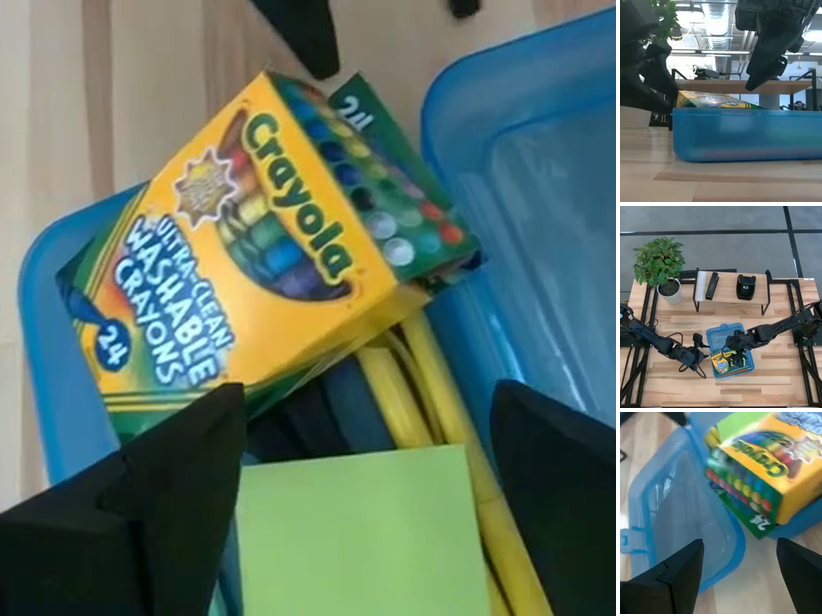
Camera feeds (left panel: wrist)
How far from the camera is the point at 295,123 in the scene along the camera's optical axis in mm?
145

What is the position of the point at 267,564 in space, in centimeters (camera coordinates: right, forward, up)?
(-1.2, 17.1, -7.9)

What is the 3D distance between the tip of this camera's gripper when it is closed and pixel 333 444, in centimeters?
8.2

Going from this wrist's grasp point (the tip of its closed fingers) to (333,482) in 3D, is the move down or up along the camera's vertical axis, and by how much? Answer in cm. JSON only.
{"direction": "down", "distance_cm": 3.5}

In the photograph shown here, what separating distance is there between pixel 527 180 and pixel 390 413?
9.9 centimetres

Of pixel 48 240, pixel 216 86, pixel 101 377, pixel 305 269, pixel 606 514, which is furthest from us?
pixel 216 86

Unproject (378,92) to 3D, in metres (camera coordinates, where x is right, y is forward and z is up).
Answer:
(0.028, 0.220, 0.086)

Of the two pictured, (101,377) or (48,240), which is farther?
(48,240)

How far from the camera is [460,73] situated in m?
0.183

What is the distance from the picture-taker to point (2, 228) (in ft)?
0.816

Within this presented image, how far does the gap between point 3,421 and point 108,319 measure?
0.097 m

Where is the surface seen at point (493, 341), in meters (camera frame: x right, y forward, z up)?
(0.062, 0.182, -0.011)

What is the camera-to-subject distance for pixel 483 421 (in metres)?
0.176

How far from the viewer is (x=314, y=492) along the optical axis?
172 mm

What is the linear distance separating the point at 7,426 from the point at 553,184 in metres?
0.235

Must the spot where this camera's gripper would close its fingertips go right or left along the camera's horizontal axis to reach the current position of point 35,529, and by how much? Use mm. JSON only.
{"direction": "left", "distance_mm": 32}

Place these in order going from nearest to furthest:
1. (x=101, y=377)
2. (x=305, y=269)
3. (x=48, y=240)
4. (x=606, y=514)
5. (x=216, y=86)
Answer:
1. (x=606, y=514)
2. (x=305, y=269)
3. (x=101, y=377)
4. (x=48, y=240)
5. (x=216, y=86)

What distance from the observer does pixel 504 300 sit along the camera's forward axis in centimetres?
19.2

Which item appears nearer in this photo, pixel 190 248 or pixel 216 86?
pixel 190 248

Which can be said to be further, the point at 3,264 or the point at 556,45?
the point at 3,264

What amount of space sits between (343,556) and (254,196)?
109 millimetres

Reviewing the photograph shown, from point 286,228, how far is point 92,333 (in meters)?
0.074

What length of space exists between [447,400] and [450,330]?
0.085 ft

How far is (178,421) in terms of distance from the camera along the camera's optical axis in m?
0.084

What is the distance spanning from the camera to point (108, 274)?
0.174 metres

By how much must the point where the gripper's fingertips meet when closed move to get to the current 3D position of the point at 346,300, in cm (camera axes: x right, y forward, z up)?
(-0.3, 3.0, 2.1)

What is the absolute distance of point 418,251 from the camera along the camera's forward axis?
0.449 feet
